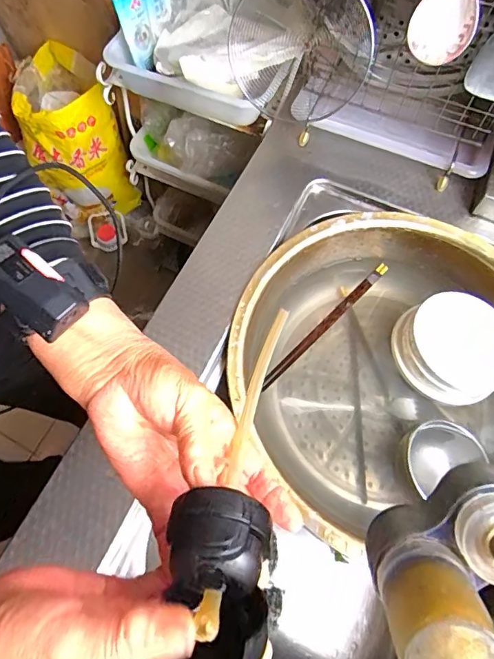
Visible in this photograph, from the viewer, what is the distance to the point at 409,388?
0.61m

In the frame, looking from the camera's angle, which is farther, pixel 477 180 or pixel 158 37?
pixel 158 37

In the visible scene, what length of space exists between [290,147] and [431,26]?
25.2cm

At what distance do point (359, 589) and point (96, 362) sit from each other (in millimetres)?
486

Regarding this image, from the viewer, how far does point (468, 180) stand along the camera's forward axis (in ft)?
1.94

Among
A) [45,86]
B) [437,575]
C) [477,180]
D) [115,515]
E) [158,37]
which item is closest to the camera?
[437,575]

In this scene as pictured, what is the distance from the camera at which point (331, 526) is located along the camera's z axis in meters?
0.49

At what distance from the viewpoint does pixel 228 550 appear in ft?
0.80

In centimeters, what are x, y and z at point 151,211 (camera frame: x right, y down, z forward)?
(-23.6, -29.4, 111.0)

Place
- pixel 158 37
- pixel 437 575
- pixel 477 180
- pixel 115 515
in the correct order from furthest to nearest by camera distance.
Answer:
pixel 158 37
pixel 477 180
pixel 115 515
pixel 437 575

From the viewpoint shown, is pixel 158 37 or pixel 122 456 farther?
pixel 158 37

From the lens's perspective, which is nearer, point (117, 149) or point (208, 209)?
point (117, 149)

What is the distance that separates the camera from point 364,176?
0.64m

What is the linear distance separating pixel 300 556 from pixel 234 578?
43.2 centimetres

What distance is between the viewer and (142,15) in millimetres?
632

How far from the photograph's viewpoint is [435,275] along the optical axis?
2.088ft

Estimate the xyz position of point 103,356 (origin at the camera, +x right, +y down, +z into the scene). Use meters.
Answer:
(-0.098, 0.016, 0.317)

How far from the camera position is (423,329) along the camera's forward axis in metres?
0.58

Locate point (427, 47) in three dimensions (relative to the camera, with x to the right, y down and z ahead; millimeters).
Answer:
(193, -301, 461)

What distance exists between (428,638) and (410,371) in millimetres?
345

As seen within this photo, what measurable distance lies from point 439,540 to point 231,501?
16.4 centimetres

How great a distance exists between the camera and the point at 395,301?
651mm

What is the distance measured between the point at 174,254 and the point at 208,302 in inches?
27.28
